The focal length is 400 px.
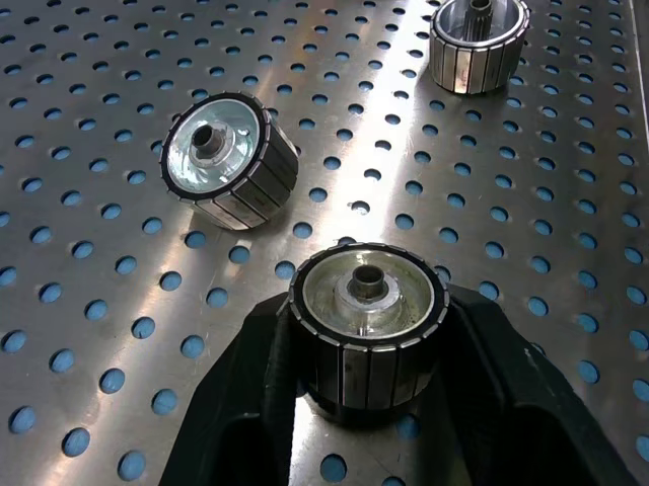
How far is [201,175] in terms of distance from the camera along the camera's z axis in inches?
4.43

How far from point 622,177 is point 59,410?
19.3cm

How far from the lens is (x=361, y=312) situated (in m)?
0.09

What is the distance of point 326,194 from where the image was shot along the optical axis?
13.5 centimetres

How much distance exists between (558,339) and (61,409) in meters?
0.13

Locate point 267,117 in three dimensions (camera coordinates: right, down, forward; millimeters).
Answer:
(-16, -36, 111)

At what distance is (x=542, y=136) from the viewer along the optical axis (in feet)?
0.51

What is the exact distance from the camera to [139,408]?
0.318ft

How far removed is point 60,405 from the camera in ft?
0.32

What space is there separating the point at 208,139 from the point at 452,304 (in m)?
0.08

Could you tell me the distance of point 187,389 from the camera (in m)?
0.10

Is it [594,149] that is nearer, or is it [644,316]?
[644,316]

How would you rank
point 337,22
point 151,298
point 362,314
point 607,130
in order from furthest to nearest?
point 337,22 → point 607,130 → point 151,298 → point 362,314

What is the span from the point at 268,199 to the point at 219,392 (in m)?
0.06

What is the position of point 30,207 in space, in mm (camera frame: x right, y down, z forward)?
(-93, -13, 125)

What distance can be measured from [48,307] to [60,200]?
1.47 inches

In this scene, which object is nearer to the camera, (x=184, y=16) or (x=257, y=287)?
(x=257, y=287)

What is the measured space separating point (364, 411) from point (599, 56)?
7.66 inches

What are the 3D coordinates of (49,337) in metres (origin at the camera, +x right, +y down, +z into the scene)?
(-0.073, 0.024, 0.105)

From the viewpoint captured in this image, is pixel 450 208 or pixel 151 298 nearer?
pixel 151 298

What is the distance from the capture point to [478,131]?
15.3 cm

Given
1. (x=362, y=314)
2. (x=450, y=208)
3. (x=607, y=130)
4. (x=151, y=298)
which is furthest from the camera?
(x=607, y=130)

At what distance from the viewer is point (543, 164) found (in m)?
0.15
